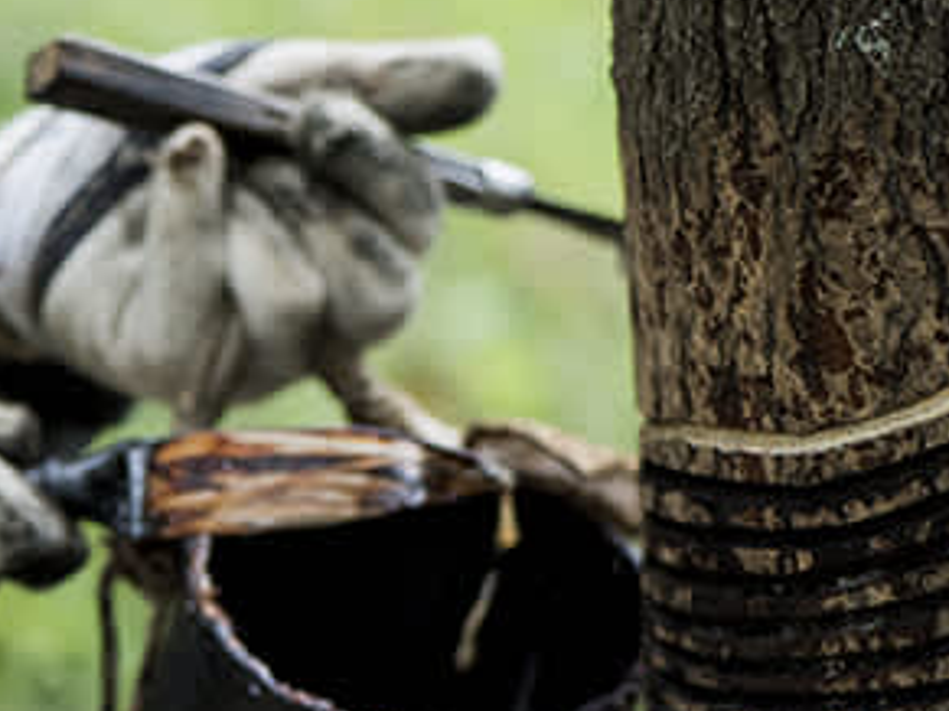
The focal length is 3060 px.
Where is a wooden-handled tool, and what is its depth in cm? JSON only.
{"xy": [259, 122], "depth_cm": 98.2}
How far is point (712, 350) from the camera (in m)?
0.809
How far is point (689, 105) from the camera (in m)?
0.800
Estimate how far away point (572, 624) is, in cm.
96.2
